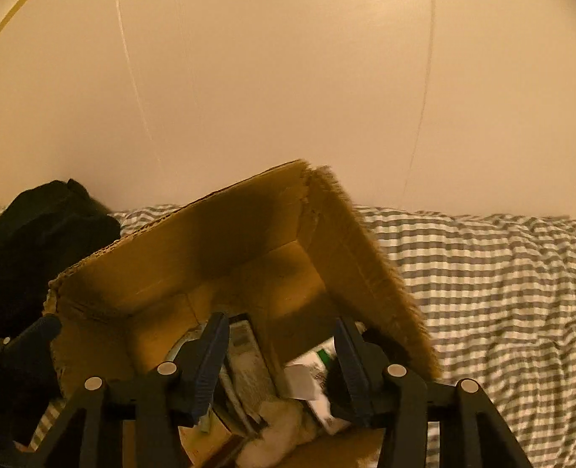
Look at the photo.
Query: How far does the remote control at (247, 361) sit from the grey striped duvet at (493, 289)?
(A) 17.3 cm
(B) 34.6 cm
Result: (B)
Query: How far away does the grey striped duvet at (493, 289) sit from the point where this was shot?
(A) 55.6 cm
(B) 28.2 cm
Result: (B)
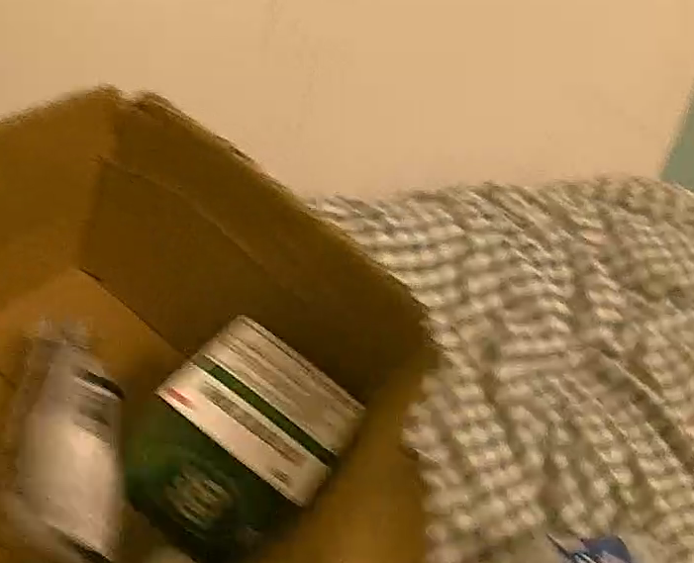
Query: How far does pixel (352, 545) sit from pixel (531, 117)?
(A) 64.7 cm
(B) 40.5 cm
(C) 15.9 cm
(D) 25.3 cm
Result: (A)
Query: How far away does the white banded label at (239, 431) sit from the point where this was shot?
(A) 16.1 cm
(B) 25.9 cm
Result: (B)
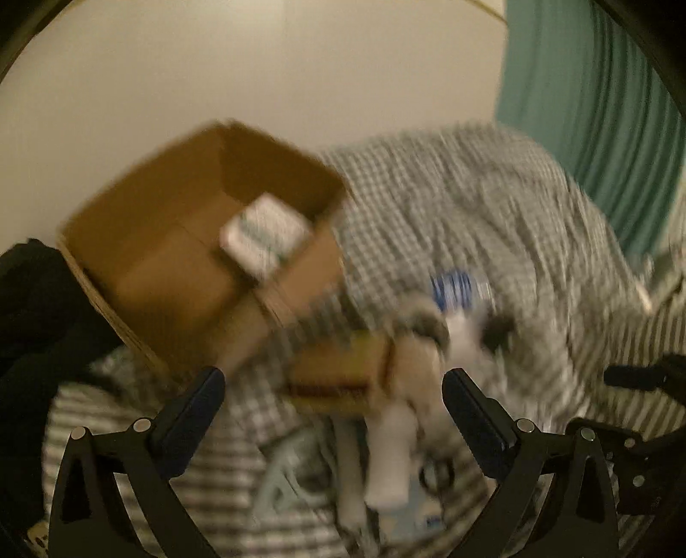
Query: How far does the yellow-and-brown flat carton at (338, 378) sit from the white cylindrical bottle at (392, 459)?
(A) 14.1 cm
(B) 5.2 cm
(C) 8.6 cm
(D) 3.2 cm
Result: (C)
Query: How far away does the open brown cardboard box at (180, 240) sit from the point where this was shot?
(A) 22.0 cm
(B) 9.6 cm
(C) 33.3 cm
(D) 14.5 cm
Result: (C)
